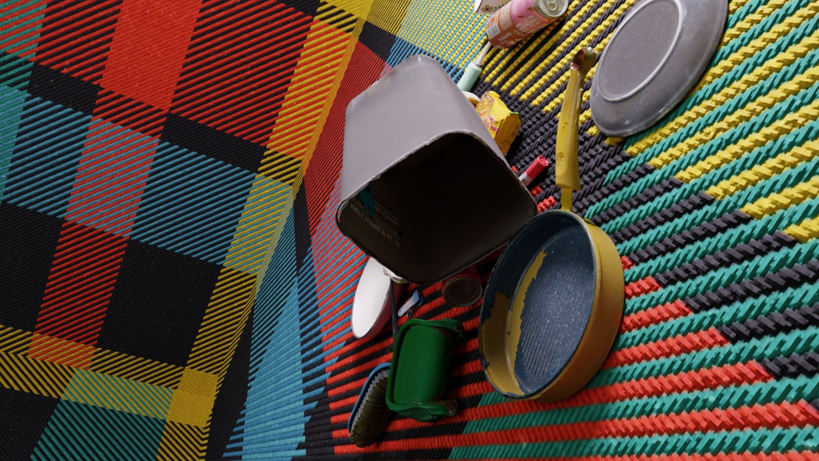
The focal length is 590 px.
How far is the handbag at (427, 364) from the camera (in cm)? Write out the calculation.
Edge pixels: (423, 320), (424, 422)
Actual size across the line of sight ≈ 13.5 cm
Size in the image = √((424 - 423)² + (422 - 320)²) = 102 px
Depth = focal length · actual size / size in the image = 590 · 13.5 / 102 = 78.1 cm
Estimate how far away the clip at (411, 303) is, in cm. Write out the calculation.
Edge pixels: (420, 292), (398, 317)
Actual size across the line of sight ≈ 5.5 cm
Size in the image = √((420 - 398)² + (317 - 292)²) = 33 px
Depth = focal length · actual size / size in the image = 590 · 5.5 / 33 = 98.3 cm
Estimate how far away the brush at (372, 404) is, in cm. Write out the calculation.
Edge pixels: (390, 362), (353, 443)
Actual size across the line of sight ≈ 13.9 cm
Size in the image = √((390 - 353)² + (443 - 362)²) = 89 px
Depth = focal length · actual size / size in the image = 590 · 13.9 / 89 = 92.1 cm
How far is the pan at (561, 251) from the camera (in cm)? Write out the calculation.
Edge pixels: (594, 52), (487, 379)
Actual size across the line of sight ≈ 34.9 cm
Size in the image = √((594 - 487)² + (379 - 52)²) = 344 px
Depth = focal length · actual size / size in the image = 590 · 34.9 / 344 = 59.9 cm
